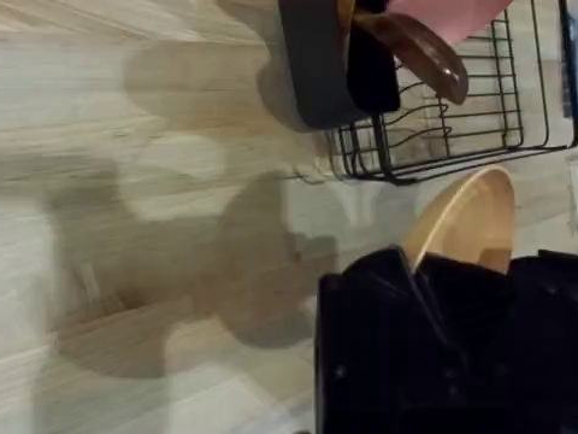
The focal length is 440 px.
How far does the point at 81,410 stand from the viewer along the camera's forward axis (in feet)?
1.174

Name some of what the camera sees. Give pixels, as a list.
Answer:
- pink plate [444, 15]

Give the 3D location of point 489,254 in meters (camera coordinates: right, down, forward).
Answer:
(0.123, 0.023, 0.264)

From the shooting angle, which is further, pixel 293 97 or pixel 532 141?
pixel 532 141

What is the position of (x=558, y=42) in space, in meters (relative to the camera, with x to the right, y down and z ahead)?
(0.490, -0.316, 0.779)

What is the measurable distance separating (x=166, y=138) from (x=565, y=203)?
0.721m

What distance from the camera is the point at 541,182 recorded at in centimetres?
73.6

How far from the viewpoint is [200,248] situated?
1.358 ft

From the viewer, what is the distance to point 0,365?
33.1cm

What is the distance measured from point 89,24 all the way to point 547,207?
28.81 inches

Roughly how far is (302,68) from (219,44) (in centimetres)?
8.8

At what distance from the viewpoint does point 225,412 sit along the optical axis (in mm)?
423

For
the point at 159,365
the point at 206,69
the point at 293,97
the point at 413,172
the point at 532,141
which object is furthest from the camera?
the point at 532,141

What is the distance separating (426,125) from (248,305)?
0.341 meters

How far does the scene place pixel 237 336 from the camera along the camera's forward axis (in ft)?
1.416

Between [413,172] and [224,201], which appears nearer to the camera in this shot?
[224,201]

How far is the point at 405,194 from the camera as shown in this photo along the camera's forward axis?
558 mm

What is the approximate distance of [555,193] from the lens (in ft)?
2.492
